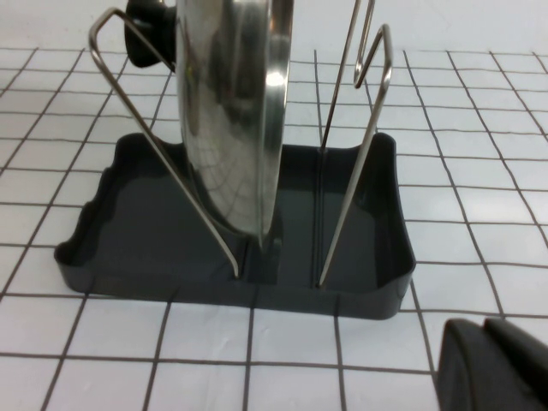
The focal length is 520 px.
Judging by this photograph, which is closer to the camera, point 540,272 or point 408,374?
point 408,374

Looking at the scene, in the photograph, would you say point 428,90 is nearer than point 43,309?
No

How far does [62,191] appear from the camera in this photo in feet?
1.314

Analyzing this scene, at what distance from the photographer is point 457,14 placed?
1.928 ft

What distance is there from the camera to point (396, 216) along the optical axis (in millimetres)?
374

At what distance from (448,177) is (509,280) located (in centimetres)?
11.3

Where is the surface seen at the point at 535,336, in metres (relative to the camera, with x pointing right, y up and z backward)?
(0.164, -0.075, -0.327)

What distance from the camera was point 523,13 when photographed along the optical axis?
59.0 centimetres

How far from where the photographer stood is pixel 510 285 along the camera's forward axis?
14.09 inches

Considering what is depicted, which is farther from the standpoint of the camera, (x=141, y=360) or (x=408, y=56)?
(x=408, y=56)

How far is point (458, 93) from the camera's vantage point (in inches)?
21.51

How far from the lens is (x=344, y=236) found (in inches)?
14.95

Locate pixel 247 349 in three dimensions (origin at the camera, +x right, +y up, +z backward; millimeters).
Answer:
(-14, -79, -308)

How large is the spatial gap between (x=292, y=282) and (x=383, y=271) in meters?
0.063

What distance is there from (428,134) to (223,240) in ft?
0.831

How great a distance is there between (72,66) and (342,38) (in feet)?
0.955

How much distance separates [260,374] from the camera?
297mm
